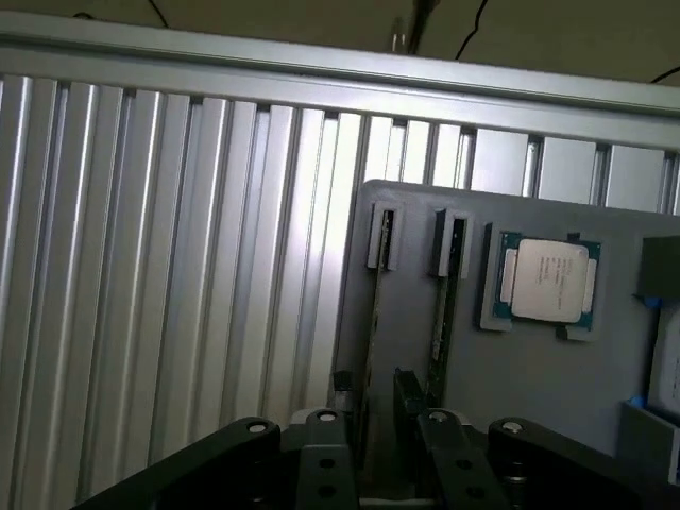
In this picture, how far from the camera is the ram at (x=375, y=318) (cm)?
It's roughly 22.5 cm from the lens.
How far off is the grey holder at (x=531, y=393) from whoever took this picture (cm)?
The grey holder at (x=531, y=393) sits about 23.4 cm away.
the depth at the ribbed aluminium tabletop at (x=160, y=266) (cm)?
Approximately 24.6 cm.
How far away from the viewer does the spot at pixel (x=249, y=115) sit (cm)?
That's 24.6 cm.
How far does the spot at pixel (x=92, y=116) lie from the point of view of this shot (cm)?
Maybe 24.8 cm.
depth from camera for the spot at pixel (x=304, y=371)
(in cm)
I'd estimate 24.6 cm.
